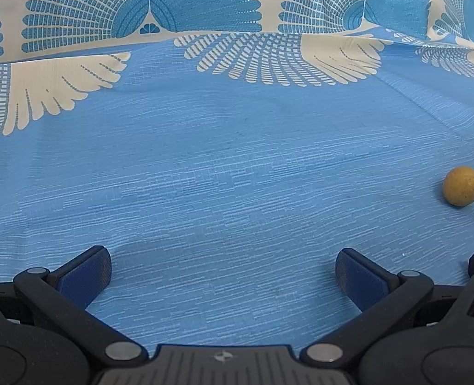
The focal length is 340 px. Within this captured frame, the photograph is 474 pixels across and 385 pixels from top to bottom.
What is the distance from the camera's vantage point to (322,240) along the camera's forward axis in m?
0.158

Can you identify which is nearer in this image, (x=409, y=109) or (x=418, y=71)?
(x=409, y=109)

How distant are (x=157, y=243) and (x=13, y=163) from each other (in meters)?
0.120

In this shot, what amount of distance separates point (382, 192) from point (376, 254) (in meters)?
0.046

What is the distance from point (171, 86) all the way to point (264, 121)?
0.086 meters

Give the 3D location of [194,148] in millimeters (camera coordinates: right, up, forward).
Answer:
(-26, 27, 207)

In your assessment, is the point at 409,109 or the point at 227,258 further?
the point at 409,109

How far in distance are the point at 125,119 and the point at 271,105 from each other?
10.8 centimetres

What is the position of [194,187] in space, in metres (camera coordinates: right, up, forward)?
(-0.022, 0.002, 0.182)

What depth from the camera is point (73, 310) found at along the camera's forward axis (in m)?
0.075

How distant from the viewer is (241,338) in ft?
0.398

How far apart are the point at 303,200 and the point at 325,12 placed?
1.032 feet

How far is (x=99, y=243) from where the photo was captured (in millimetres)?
151

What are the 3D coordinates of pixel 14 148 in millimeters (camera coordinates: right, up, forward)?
(-152, 28, 199)

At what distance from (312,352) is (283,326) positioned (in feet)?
0.215

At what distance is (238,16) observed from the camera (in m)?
0.353

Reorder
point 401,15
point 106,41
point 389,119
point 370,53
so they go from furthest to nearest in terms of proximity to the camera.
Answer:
1. point 401,15
2. point 370,53
3. point 106,41
4. point 389,119

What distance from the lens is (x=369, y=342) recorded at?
0.065m

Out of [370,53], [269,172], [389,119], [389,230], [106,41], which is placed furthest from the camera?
[370,53]

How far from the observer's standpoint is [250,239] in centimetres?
15.8

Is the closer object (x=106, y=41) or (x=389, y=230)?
(x=389, y=230)

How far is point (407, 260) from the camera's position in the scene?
0.489ft

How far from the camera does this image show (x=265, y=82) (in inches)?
11.04
